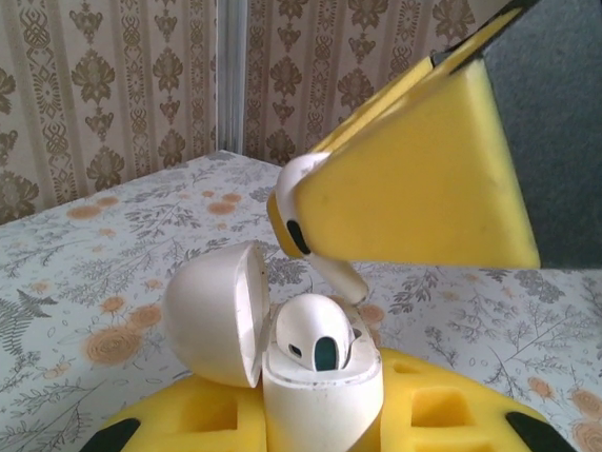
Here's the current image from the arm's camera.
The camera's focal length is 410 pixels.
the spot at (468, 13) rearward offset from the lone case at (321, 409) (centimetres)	53
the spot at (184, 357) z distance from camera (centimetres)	7
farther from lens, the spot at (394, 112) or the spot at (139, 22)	spot at (139, 22)
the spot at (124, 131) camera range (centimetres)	65
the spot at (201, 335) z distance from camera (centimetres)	6
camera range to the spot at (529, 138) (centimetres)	6
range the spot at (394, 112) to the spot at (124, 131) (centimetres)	66
